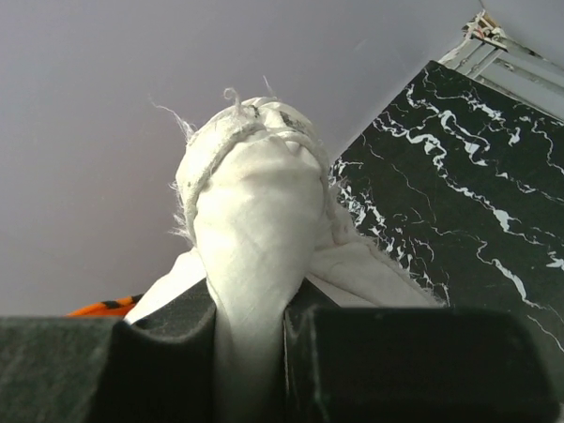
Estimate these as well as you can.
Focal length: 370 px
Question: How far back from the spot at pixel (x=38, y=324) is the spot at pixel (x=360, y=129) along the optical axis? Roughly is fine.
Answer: Around 60 cm.

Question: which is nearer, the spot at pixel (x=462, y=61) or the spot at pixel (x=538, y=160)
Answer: The spot at pixel (x=538, y=160).

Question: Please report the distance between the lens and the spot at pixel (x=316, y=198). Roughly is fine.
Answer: Around 11 cm.

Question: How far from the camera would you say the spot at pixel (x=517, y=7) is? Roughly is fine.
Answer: Around 46 cm.

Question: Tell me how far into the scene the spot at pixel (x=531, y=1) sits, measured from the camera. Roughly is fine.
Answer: Around 42 cm.

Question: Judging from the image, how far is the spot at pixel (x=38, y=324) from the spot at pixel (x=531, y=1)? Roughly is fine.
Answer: Around 55 cm.

